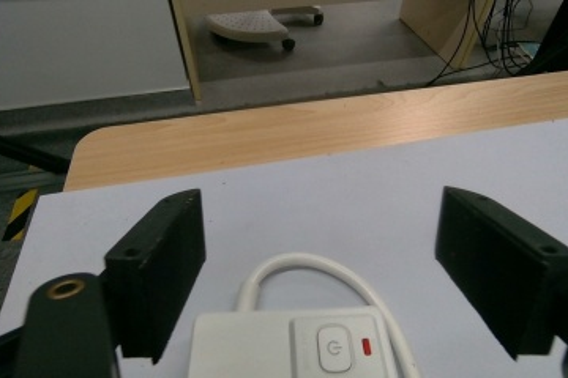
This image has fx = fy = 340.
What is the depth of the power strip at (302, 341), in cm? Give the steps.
Real span ≈ 8.5 cm
Endpoints: (193, 341), (388, 341)
Span in pixels = 388 - 193 = 195 px
Depth = focal length × real span / span in pixels = 340 × 8.5 / 195 = 14.8 cm
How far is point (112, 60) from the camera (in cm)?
124.4
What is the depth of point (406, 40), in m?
1.758
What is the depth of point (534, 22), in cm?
160.9
